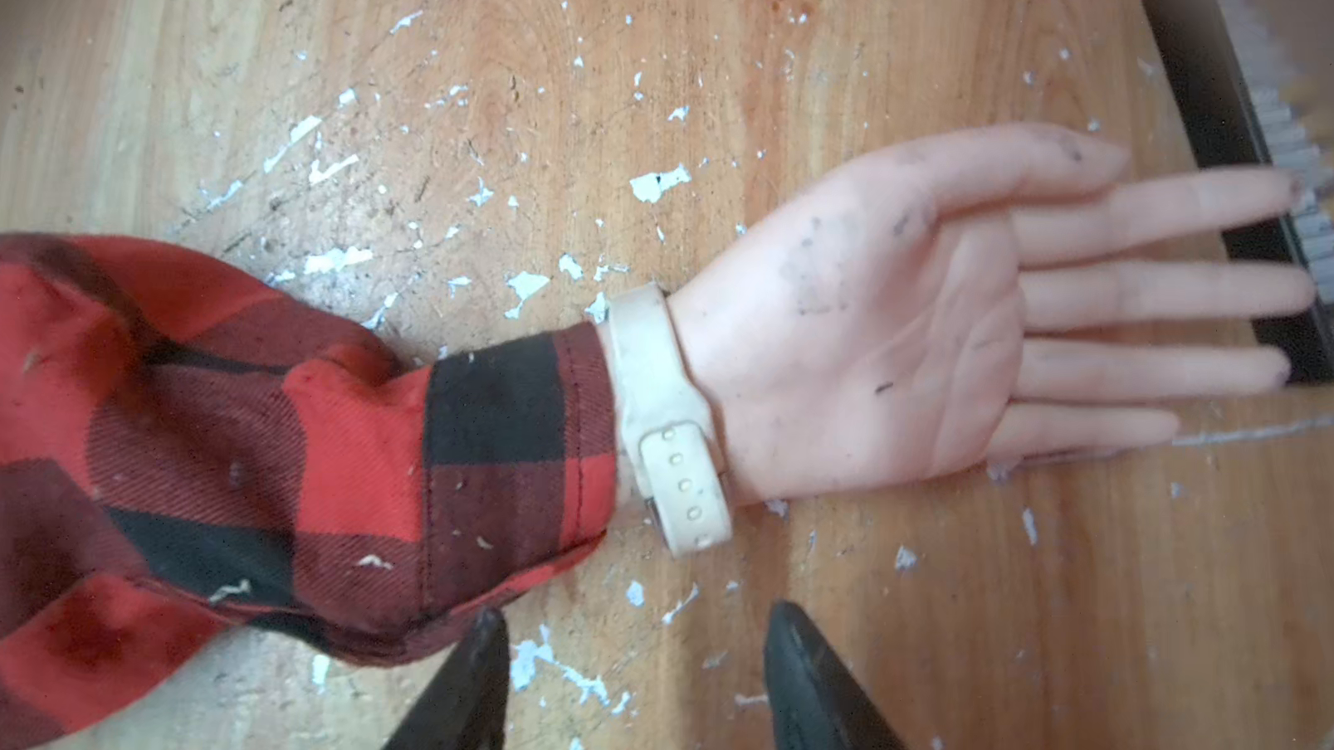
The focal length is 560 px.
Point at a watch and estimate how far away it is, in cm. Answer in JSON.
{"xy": [664, 397], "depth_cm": 12.5}
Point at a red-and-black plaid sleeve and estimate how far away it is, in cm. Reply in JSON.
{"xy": [203, 455], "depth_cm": 11.2}
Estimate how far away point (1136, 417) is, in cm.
16.4
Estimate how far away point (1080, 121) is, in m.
0.203
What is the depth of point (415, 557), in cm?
11.7
